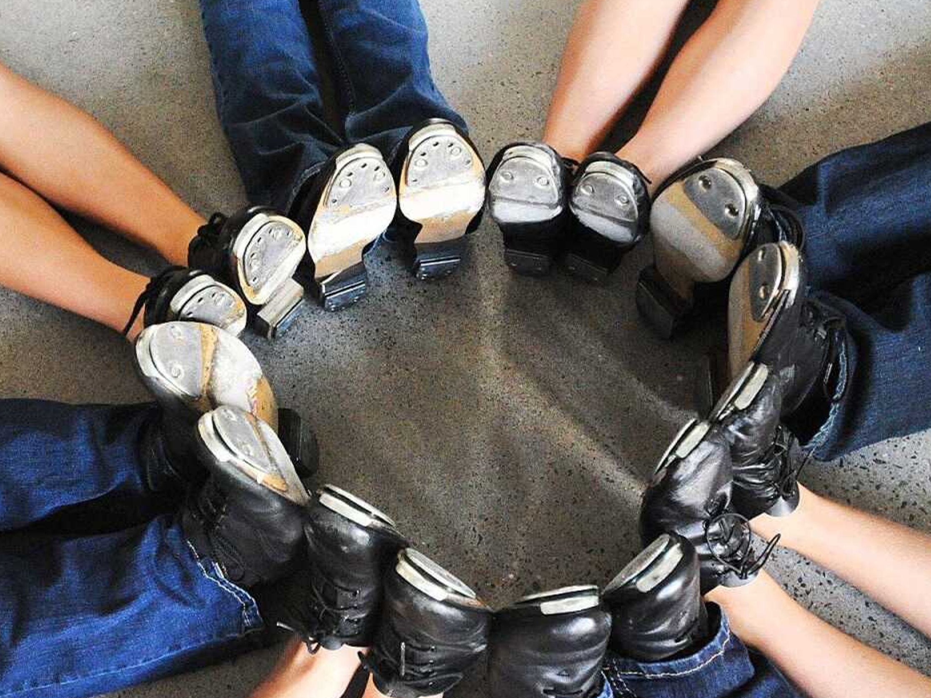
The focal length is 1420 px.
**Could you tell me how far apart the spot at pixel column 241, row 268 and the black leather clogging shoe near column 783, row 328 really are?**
0.65 meters

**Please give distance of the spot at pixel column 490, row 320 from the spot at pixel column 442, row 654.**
0.57 meters

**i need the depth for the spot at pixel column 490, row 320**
1.99 meters

